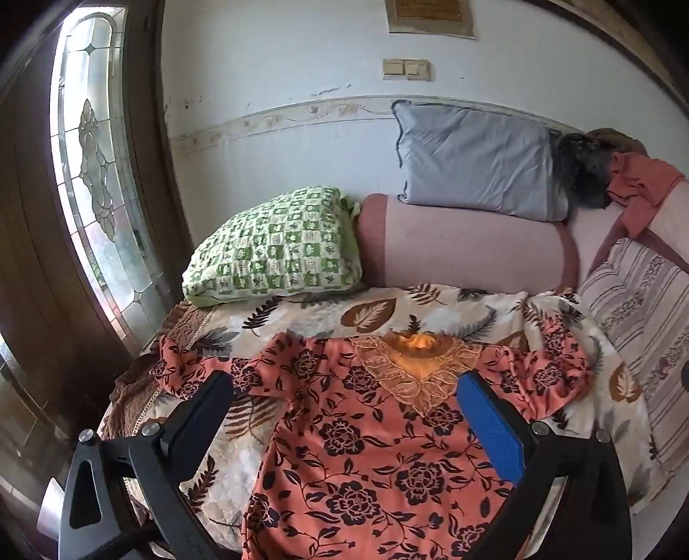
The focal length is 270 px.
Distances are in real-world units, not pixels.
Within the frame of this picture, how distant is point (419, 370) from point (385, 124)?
0.83 meters

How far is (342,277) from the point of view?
68.9cm

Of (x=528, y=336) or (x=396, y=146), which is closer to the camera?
(x=528, y=336)

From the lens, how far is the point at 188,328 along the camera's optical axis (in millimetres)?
642

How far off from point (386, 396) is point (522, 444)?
1.396ft

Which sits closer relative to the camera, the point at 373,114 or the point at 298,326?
the point at 298,326

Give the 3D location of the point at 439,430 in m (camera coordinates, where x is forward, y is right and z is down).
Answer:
(0.382, 0.164, 0.229)

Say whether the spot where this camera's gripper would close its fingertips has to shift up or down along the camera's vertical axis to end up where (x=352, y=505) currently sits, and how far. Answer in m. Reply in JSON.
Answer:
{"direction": "down", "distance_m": 0.266}

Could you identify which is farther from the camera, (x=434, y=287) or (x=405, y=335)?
(x=434, y=287)

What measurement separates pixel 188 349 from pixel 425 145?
3.001ft

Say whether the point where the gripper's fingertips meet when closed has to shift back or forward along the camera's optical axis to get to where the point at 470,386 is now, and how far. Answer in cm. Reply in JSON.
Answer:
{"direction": "back", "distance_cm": 3.2}

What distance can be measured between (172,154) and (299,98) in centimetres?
68.8

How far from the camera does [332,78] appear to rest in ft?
2.41

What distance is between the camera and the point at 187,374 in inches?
19.88

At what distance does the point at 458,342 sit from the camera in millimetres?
551

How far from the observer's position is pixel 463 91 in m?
0.66

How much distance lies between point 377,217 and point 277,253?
1.108ft

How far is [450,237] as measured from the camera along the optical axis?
0.73 meters

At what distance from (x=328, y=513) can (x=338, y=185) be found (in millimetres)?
1012

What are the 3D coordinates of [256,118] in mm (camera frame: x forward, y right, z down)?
(862, -356, -726)

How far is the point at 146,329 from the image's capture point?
0.91 meters

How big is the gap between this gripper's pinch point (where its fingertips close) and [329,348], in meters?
0.44

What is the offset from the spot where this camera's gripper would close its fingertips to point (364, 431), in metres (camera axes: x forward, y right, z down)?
(0.269, 0.038, 0.195)

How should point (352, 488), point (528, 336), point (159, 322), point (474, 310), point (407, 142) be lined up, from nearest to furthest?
point (352, 488) → point (528, 336) → point (474, 310) → point (407, 142) → point (159, 322)

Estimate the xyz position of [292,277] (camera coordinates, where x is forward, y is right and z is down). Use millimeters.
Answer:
(677, -130, -47)

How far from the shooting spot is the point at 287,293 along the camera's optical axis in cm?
70.0

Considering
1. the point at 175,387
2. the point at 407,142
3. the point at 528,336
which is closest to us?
the point at 175,387
